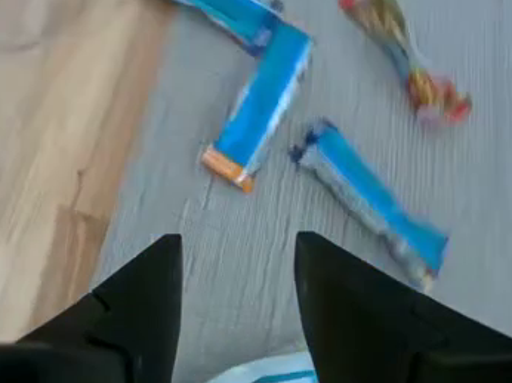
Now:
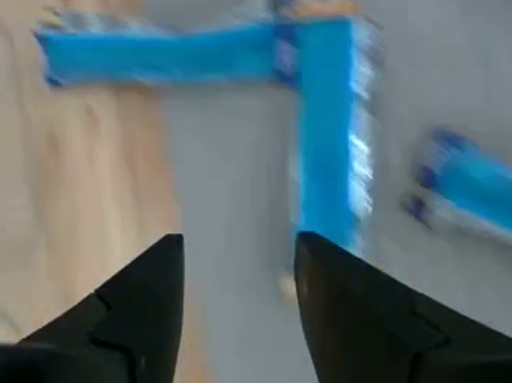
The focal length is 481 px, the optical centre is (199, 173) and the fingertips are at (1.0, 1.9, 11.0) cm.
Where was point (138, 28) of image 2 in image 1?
out of view
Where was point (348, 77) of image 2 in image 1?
[296, 60]
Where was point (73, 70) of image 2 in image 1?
out of view
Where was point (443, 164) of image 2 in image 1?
[323, 131]
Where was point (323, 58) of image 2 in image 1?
[287, 47]
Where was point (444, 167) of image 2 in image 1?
[323, 133]
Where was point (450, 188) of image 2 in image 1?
[322, 147]
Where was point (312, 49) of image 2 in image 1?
[281, 39]
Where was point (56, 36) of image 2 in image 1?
out of view
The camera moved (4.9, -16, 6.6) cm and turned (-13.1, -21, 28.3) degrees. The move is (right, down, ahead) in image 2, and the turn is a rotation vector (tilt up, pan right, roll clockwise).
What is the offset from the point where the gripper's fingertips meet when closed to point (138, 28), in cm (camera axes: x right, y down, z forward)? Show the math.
Match in image 1: out of view, so can't triangulate
Depth by eye: about 23.1 cm
Right of the camera = (x - centre x) * depth / focal length = (138 - 199) * 23.1 / 481 = -2.9 cm
Down from the camera = (y - centre y) * depth / focal length = (28 - 173) * 23.1 / 481 = -7.0 cm
Offset = (right, down, depth) - fingertips = (-2.9, -7.0, 23.1) - (1.0, 1.9, 11.0) = (-3.9, -8.9, 12.1) cm
Is that point where the fingertips would close? no
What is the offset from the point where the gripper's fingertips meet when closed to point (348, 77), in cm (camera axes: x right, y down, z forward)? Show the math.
Match in image 1: (296, 60)
Lens distortion: small
Corrected for the turn = (296, 60) rotated by (13.1, 21, -28.3) degrees = (399, -179)
Parallax in y = -179 - 77 = -256 px
Pixels from centre = -179 - 173 = -352 px
Depth = (focal length * move down - pixels from centre * move ahead) / parallax = (481 * (-16) - (-352) * 6.6) / (-256) = (-7696 - (-2323.2)) / (-256) = -5372.8 / (-256) = 21.0 cm
Right of the camera = (x - centre x) * depth / focal length = (348 - 199) * 21.0 / 481 = 6.5 cm
Down from the camera = (y - centre y) * depth / focal length = (77 - 173) * 21.0 / 481 = -4.2 cm
Offset = (right, down, depth) - fingertips = (6.5, -4.2, 21.0) - (1.0, 1.9, 11.0) = (5.5, -6.1, 10.0) cm
Is that point where the fingertips would close? no
